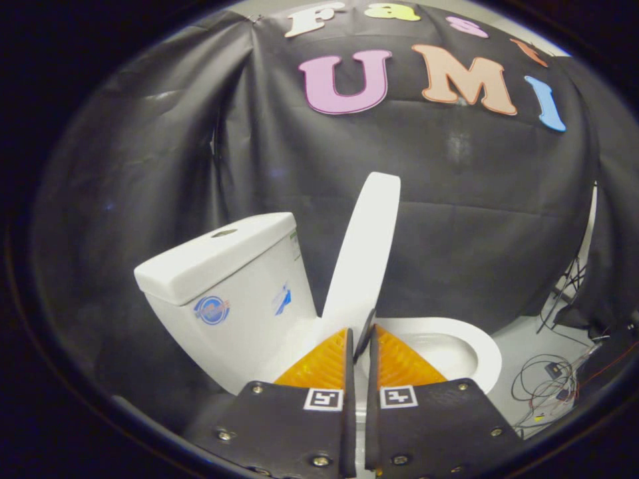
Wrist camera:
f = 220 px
the tank at (222, 293) distance from viewpoint: 0.217 m.
far object the seat at (462, 349) vs the surface at (473, 304): The surface at (473, 304).
camera depth of the floor at (529, 342): 0.535 m.
viewer distance to the surface at (448, 131): 0.500 m.
est. distance the tank at (222, 293) to the seat at (462, 349): 0.435 m.
the surface at (181, 287) camera distance: 0.169 m.
